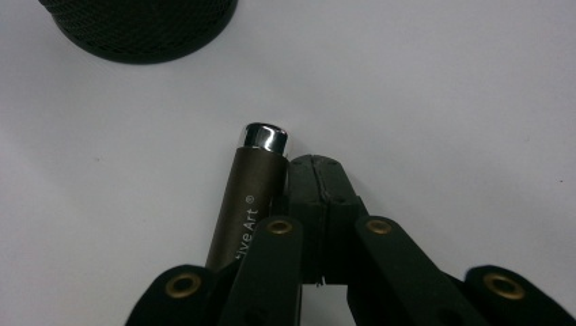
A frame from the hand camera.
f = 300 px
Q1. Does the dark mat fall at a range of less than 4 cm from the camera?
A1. I can't tell, because I don't see any dark mat.

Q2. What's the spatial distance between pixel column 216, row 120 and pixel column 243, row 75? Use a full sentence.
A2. Pixel column 216, row 120 and pixel column 243, row 75 sit about 2.4 cm from each other.

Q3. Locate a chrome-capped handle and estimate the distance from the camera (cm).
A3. column 252, row 189, 8.4 cm

